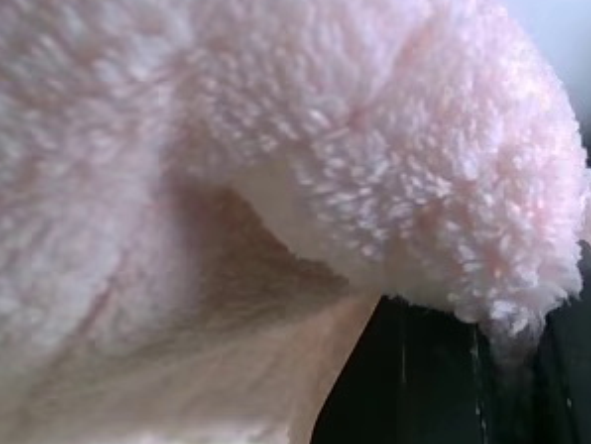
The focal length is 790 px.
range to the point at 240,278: 3 in
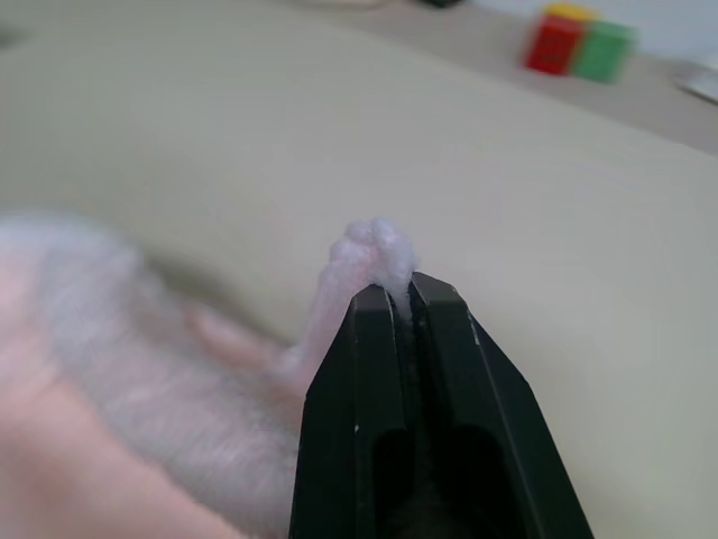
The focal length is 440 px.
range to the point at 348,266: 4 in
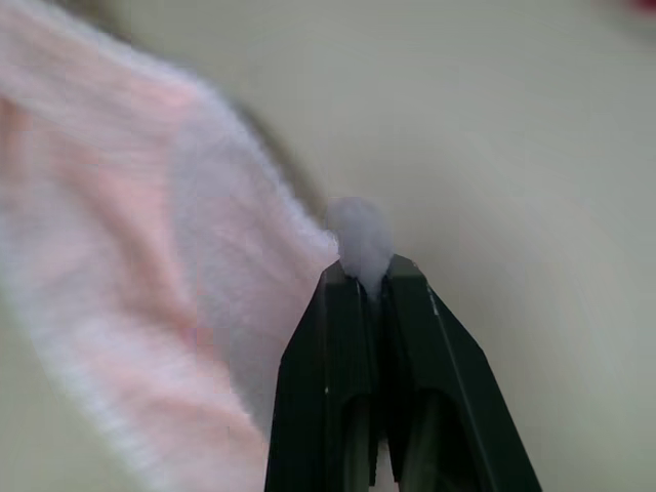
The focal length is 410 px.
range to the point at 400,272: 3 in
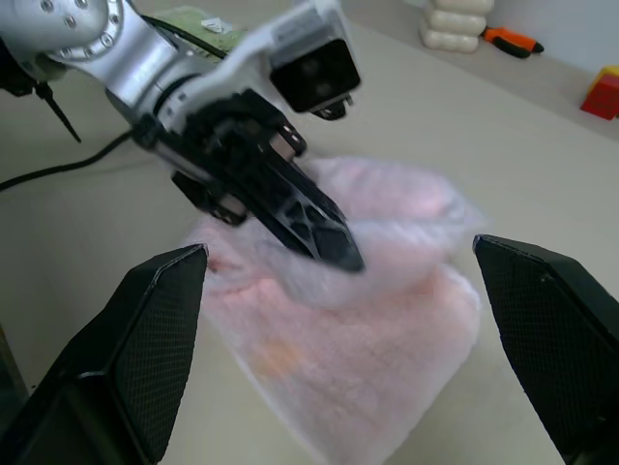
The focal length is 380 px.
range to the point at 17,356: 8 in
